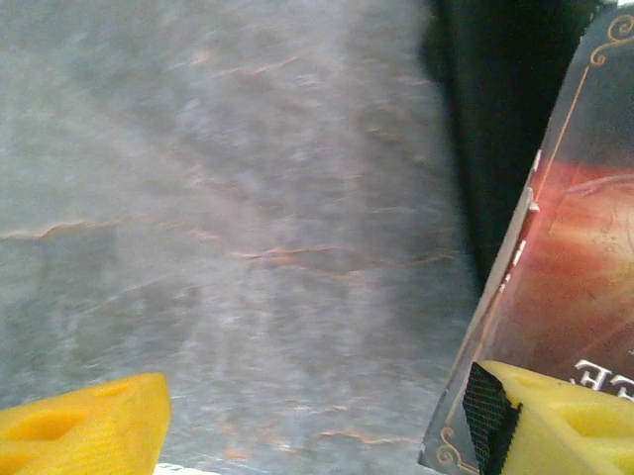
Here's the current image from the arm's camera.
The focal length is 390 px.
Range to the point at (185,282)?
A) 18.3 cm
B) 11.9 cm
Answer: A
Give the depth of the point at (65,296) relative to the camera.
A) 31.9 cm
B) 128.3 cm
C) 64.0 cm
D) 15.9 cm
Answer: D
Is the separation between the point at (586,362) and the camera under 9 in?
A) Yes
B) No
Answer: A
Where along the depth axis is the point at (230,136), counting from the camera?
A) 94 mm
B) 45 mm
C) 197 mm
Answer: C
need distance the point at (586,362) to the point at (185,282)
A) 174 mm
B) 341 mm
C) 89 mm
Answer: A
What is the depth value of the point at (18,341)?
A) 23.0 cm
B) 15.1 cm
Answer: B
